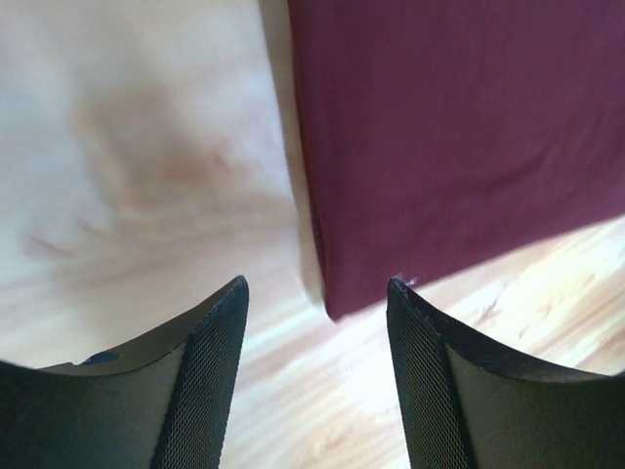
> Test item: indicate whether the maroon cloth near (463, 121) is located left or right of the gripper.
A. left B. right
B. right
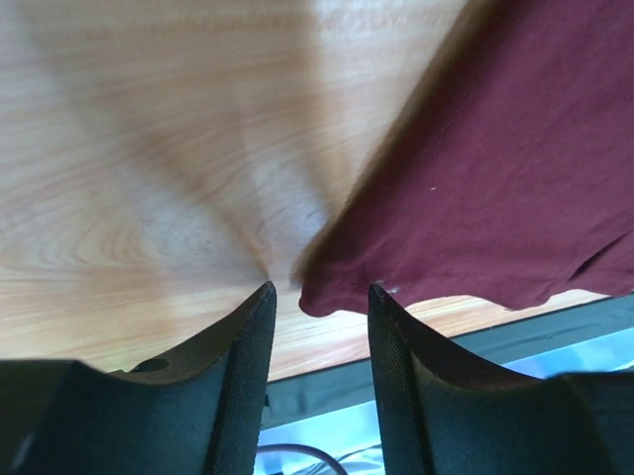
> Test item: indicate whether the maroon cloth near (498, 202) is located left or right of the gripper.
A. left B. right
B. right
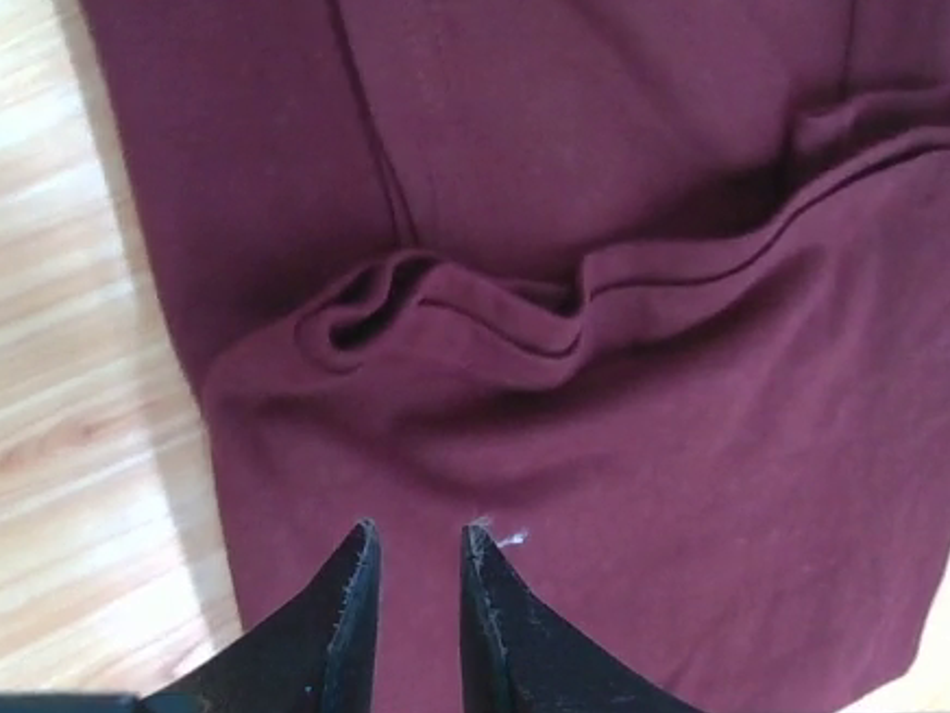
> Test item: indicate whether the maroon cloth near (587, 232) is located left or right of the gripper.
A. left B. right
B. right
